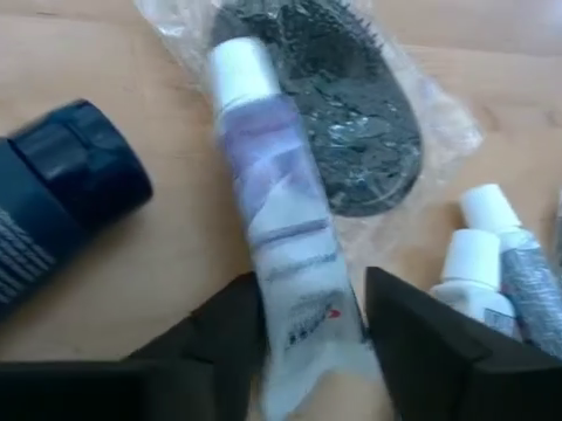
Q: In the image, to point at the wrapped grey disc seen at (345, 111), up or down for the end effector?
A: up
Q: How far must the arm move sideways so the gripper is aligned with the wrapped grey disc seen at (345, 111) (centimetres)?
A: right: 1.1
